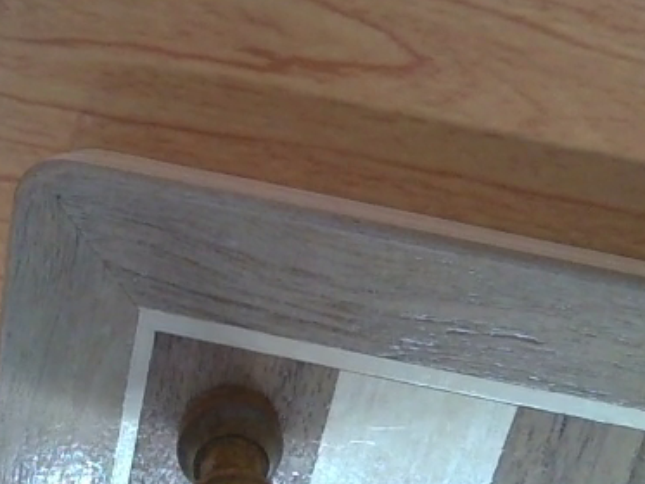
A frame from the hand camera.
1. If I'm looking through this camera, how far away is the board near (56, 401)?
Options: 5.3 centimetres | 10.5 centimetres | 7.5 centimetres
10.5 centimetres
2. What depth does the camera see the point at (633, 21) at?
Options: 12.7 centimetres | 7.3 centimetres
12.7 centimetres
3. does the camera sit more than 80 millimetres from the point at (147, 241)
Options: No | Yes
Yes
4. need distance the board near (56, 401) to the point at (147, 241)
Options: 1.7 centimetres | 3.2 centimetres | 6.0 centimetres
3.2 centimetres
